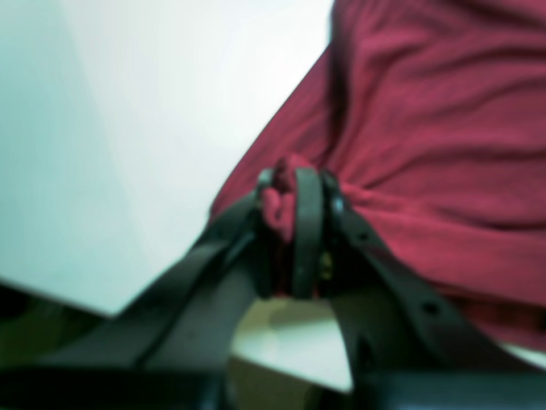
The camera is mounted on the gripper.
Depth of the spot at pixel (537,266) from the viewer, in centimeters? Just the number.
16.8
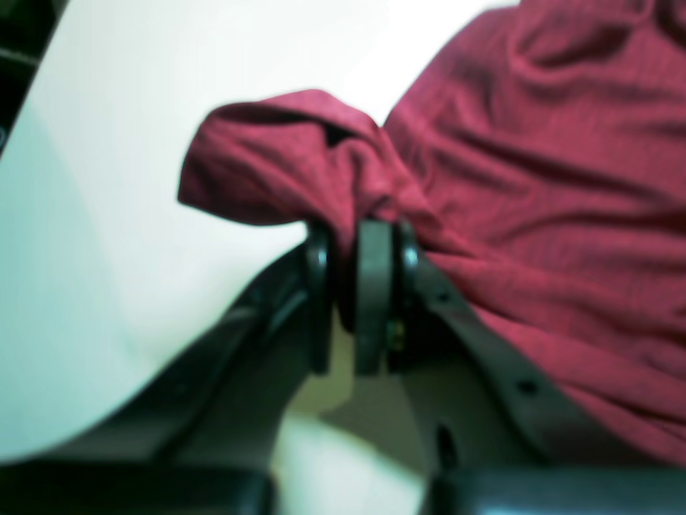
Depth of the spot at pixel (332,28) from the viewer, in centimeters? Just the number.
22.1
